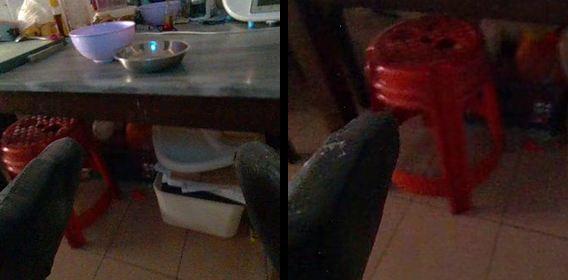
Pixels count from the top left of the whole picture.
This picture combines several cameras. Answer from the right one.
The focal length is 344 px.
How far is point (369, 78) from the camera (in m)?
0.80
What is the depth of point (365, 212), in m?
0.07
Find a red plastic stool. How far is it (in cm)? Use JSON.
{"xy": [435, 91], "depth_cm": 73.8}
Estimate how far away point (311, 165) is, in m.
0.07
